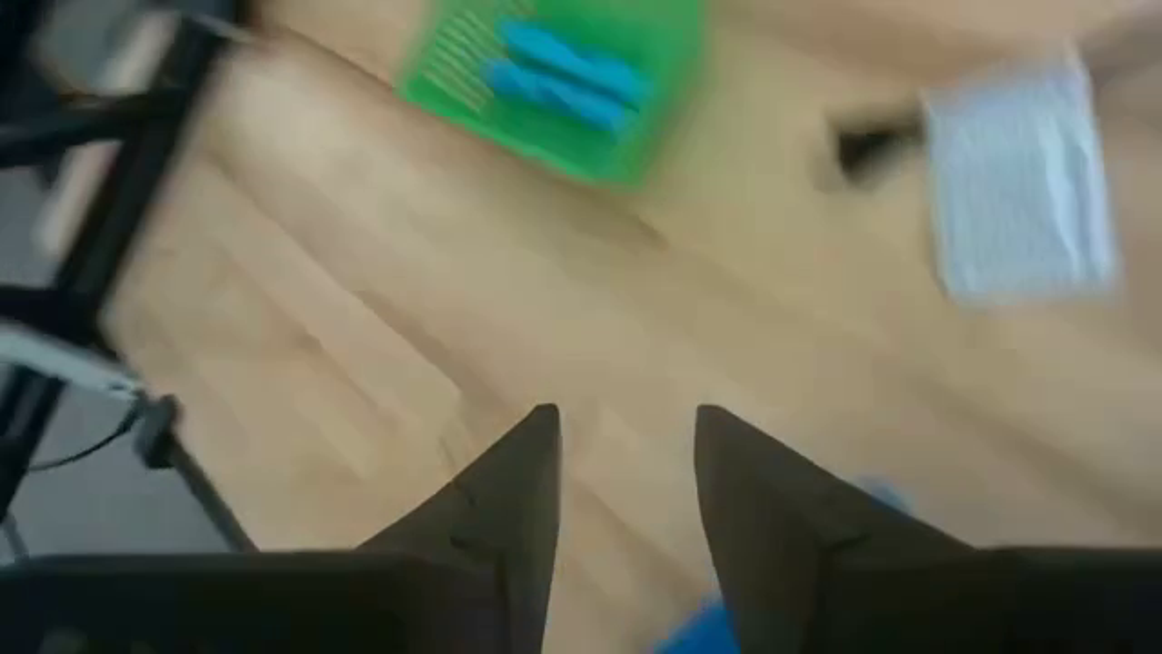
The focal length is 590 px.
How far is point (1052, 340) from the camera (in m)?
0.23
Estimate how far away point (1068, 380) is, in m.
0.22
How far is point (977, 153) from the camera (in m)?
0.24
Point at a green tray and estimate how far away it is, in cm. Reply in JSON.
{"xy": [640, 29], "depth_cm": 33.0}
